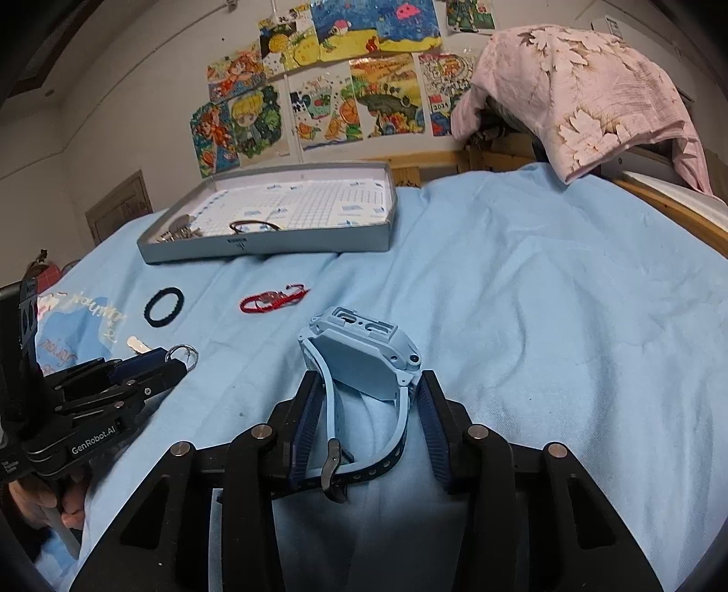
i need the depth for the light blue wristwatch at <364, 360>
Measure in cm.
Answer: 11.6 centimeters from the camera.
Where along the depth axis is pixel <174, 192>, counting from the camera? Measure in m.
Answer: About 1.177 meters from the camera.
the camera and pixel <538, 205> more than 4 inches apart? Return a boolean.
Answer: true
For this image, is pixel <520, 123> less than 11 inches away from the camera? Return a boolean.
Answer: false
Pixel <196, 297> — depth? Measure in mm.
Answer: Roughly 251 millimeters.
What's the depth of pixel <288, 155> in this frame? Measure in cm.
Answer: That's 105.0 centimeters.
